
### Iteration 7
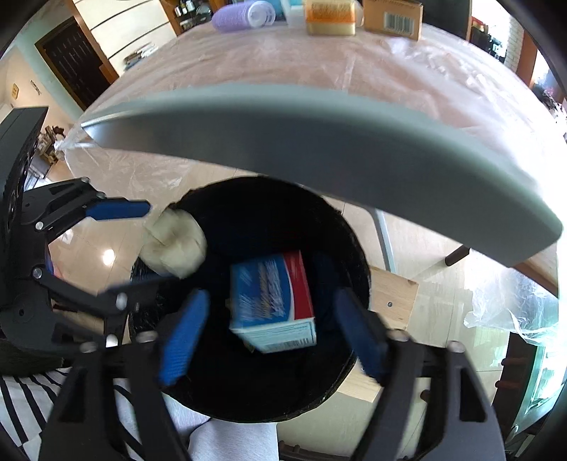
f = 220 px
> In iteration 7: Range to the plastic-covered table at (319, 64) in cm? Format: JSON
{"result_cm": 9.0}
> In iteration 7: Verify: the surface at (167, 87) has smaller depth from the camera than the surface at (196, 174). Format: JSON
{"result": true}

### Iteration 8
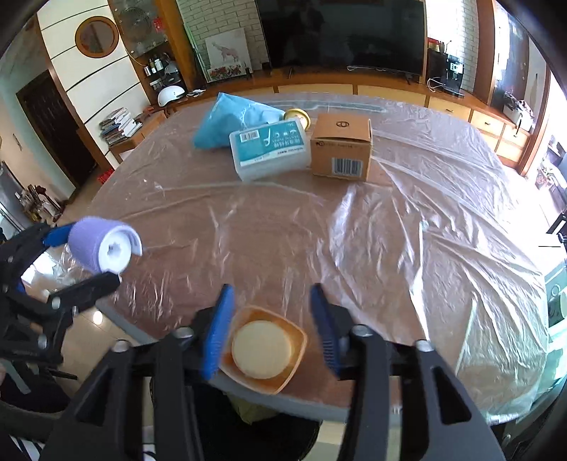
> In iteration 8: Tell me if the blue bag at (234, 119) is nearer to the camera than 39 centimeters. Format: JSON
{"result": true}
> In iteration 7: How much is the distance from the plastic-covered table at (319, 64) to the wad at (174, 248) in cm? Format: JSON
{"result_cm": 15.3}
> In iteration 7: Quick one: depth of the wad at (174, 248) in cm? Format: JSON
{"result_cm": 14.7}
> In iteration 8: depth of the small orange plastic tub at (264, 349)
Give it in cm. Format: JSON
{"result_cm": 10.7}
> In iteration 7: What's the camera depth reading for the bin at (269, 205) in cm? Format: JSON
{"result_cm": 21.8}
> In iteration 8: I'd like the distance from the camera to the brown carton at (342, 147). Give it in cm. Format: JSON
{"result_cm": 17.5}
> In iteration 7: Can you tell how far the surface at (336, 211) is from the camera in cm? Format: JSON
{"result_cm": 18.1}
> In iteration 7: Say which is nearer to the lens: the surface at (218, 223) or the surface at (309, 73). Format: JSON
{"result": "surface at (309, 73)"}
